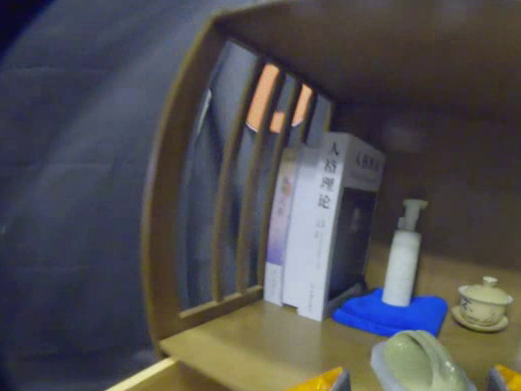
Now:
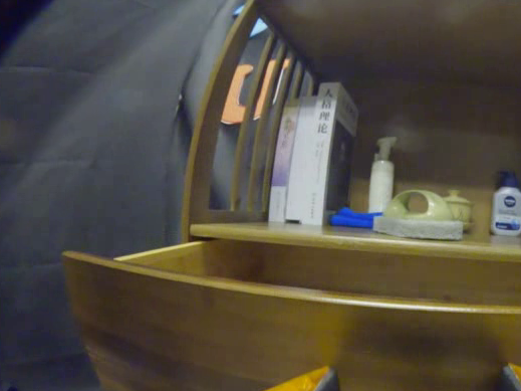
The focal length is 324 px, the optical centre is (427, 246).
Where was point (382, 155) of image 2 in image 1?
[408, 223]
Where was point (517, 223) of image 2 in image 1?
out of view
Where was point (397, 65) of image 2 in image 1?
[437, 100]
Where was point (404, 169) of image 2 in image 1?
[433, 242]
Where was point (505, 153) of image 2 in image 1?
out of view
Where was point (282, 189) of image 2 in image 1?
[278, 268]
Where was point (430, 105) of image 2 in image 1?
[477, 155]
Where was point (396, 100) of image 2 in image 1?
[435, 144]
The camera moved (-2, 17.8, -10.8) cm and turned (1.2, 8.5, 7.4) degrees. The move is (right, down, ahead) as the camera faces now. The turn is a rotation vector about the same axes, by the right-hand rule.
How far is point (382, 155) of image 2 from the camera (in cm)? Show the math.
In image 1: (408, 223)
Lens distortion: too large to triangulate
Depth ~ 60.0 cm
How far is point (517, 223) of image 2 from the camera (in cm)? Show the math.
In image 1: out of view, so can't triangulate
Depth ~ 60.3 cm
